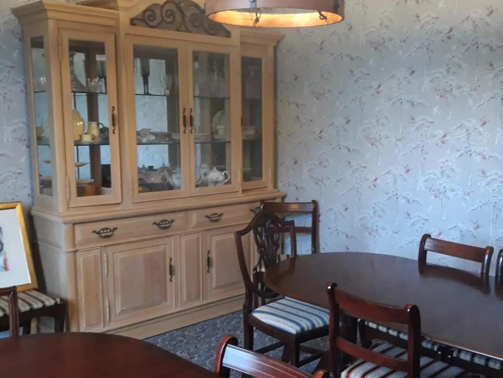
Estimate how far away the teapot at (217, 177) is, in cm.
409.8
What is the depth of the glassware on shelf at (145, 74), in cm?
366.0
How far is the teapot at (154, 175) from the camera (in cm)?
377.0
